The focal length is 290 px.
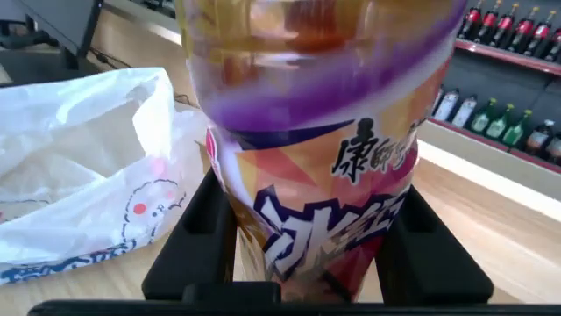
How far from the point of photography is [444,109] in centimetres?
154.3

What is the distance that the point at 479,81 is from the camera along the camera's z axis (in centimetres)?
152.6

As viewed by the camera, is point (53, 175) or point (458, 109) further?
point (458, 109)

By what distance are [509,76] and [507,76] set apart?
0.011m

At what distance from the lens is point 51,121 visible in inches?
12.07

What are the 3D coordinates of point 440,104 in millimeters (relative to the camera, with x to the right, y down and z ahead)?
(889, -306, 1551)

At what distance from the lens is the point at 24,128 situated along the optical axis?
0.293 meters

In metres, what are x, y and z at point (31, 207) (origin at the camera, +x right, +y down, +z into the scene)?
(-0.236, 0.045, 0.272)

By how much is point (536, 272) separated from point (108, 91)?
536 mm

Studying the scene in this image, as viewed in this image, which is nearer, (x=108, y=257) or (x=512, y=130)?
(x=108, y=257)

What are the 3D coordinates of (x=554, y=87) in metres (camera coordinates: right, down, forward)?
(1.321, -0.349, 1.349)

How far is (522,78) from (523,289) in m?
1.522

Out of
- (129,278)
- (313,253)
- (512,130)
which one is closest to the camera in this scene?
(313,253)

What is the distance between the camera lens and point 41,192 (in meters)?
0.285

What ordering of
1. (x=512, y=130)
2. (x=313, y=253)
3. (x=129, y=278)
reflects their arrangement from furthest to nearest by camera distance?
(x=512, y=130) → (x=129, y=278) → (x=313, y=253)

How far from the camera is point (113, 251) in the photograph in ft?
0.864

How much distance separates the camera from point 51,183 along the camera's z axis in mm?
298

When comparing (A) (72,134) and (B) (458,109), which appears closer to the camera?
(A) (72,134)

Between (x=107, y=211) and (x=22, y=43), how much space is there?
0.727 meters

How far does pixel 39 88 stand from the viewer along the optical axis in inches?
11.30

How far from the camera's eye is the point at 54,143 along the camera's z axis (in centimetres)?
31.8

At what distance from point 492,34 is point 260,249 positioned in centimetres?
188.4

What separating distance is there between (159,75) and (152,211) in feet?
0.565
